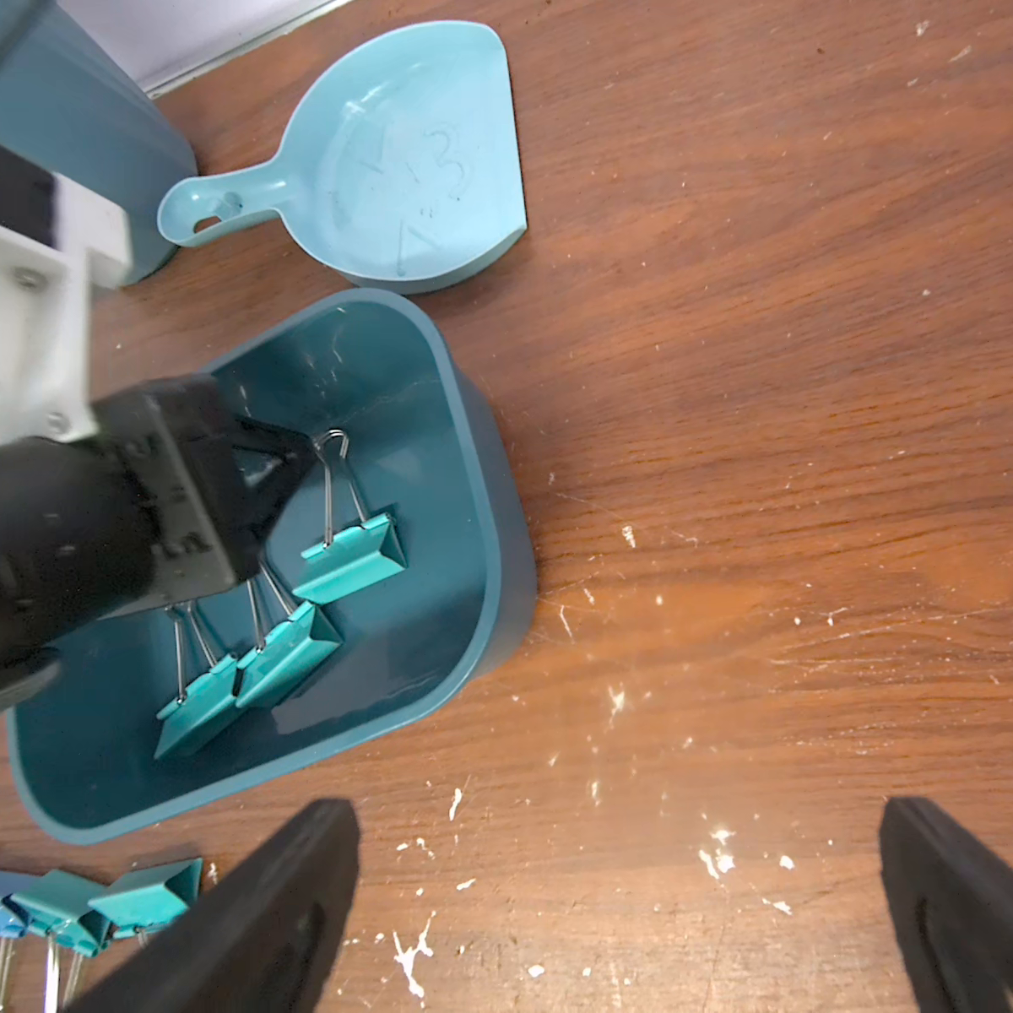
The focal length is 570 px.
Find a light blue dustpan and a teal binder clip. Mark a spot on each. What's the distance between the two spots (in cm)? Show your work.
Light blue dustpan: pixel (392, 181), depth ≈ 32.6 cm
Teal binder clip: pixel (149, 898), depth ≈ 28.2 cm
Offset across the image ≈ 37.2 cm
Depth offset = 32.6 − 28.2 = 4.4 cm
Total distance = √(offset across the image² + depth offset²) = √(37.2² + 4.4²) = 37.5 cm
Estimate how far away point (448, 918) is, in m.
0.254
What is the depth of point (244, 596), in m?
0.310
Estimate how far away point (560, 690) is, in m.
0.258
